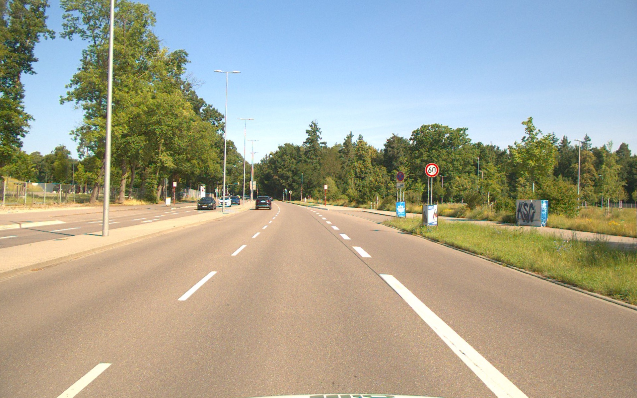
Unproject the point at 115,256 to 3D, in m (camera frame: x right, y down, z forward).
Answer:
(-5.17, 1.45, 13.32)

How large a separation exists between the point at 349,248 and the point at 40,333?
1092 cm

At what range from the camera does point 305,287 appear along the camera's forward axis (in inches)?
364

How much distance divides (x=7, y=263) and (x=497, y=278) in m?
10.1

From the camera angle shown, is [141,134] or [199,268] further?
[141,134]

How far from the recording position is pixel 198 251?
14660mm

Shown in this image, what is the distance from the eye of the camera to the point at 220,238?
18963 millimetres

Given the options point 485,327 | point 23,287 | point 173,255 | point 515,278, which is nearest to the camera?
point 485,327

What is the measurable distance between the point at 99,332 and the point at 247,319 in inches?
67.9

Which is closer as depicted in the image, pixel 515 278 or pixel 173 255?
pixel 515 278

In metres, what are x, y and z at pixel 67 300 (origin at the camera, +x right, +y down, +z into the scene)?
(-3.72, 1.45, 7.78)

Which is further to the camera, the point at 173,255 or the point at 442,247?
the point at 442,247

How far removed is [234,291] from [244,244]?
8.44 metres

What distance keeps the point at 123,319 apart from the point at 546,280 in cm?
821

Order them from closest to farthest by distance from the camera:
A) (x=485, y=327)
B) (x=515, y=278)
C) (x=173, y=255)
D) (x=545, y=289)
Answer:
(x=485, y=327), (x=545, y=289), (x=515, y=278), (x=173, y=255)

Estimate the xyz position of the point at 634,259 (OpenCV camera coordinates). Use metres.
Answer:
(6.75, 1.32, 11.63)

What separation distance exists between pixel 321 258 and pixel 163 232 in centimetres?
980

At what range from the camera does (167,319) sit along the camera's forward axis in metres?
6.72

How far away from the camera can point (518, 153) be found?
33.6m

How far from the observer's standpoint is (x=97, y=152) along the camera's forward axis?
180ft

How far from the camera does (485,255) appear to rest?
592 inches

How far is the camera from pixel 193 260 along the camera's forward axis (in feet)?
41.8

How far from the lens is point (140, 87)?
2396 inches
